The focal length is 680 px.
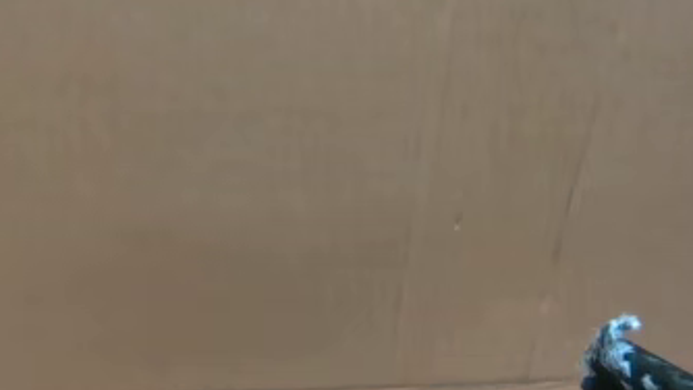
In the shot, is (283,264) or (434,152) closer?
(434,152)

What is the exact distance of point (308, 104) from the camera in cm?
54.8

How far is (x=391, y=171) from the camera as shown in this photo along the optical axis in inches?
23.55

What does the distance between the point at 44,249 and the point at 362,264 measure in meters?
0.30

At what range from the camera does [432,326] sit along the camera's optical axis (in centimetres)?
72.2

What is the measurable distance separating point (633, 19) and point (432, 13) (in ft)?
0.51

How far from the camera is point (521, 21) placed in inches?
20.59

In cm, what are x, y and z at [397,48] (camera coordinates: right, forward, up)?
(3.9, 52.6, 11.4)

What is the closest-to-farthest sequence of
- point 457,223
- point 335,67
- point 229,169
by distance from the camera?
1. point 335,67
2. point 229,169
3. point 457,223

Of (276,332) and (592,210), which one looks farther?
(276,332)

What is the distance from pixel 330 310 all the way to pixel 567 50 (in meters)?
0.33

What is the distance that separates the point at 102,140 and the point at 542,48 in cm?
36.4

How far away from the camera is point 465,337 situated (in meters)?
0.74

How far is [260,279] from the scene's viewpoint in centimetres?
65.9

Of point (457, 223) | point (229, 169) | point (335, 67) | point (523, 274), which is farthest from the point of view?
point (523, 274)

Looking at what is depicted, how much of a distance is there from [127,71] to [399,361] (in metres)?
0.43

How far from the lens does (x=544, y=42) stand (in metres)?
0.54

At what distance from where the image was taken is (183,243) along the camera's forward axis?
62.5 centimetres

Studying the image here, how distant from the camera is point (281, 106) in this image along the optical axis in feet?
1.79

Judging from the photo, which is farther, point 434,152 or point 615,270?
point 615,270

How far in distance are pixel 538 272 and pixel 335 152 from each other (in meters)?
0.25

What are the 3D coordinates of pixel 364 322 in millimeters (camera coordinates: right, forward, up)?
(15, 711, -128)

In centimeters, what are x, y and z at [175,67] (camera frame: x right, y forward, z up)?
(-13.5, 51.5, 10.0)
